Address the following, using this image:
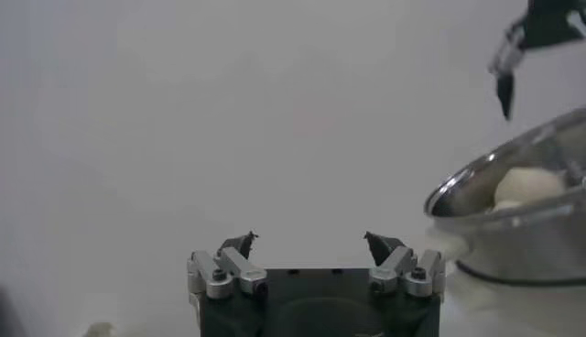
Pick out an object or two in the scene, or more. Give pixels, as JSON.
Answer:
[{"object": "steamer", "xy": [513, 206]}]

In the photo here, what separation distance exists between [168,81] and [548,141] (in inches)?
26.36

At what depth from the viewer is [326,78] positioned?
630 millimetres

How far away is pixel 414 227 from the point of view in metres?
0.624

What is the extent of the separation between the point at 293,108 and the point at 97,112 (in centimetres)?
41.0

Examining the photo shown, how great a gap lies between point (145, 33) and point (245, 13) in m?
0.215

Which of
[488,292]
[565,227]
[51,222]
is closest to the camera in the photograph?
[565,227]

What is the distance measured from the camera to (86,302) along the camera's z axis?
62.4 centimetres

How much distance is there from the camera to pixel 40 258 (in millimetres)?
623

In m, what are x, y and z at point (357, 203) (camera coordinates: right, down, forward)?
(0.131, 0.070, 0.625)

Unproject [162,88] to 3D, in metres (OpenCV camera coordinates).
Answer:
(-0.275, -0.170, 0.626)

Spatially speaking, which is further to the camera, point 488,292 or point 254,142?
point 254,142

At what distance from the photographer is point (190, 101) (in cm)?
62.6

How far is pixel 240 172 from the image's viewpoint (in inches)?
24.58

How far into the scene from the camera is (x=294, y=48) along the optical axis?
0.630 metres

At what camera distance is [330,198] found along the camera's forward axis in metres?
0.625

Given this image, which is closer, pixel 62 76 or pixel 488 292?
pixel 488 292

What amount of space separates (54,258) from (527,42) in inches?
34.75
